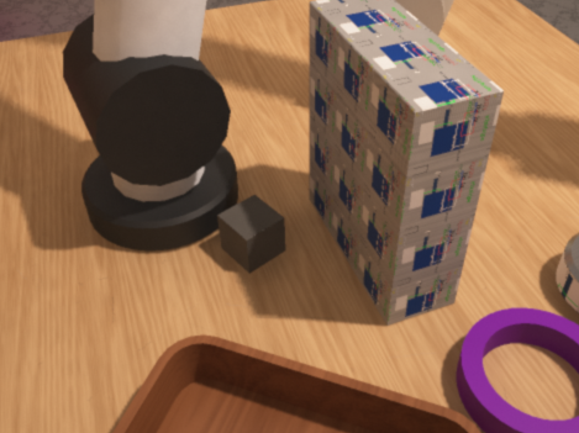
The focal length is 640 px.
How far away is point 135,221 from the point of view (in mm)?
535

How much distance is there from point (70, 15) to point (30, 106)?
2.144 meters

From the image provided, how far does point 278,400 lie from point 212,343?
0.206 ft

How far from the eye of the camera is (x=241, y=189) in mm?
616

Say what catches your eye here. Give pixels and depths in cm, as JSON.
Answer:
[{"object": "box", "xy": [395, 148], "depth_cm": 39.6}, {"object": "block", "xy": [252, 233], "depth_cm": 51.4}]

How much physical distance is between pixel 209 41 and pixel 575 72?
461 mm

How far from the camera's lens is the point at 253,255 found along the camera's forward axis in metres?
0.527

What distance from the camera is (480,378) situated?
432 millimetres

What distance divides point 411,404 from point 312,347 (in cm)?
10.5

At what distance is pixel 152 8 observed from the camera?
0.443 m

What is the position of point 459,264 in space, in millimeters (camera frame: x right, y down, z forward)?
(127, 36, 476)

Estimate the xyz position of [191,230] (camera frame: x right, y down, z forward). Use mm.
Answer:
(-84, 12, 548)

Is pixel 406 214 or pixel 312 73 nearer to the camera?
pixel 406 214

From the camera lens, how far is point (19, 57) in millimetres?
816

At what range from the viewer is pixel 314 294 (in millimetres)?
519

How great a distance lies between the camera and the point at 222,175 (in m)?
0.576
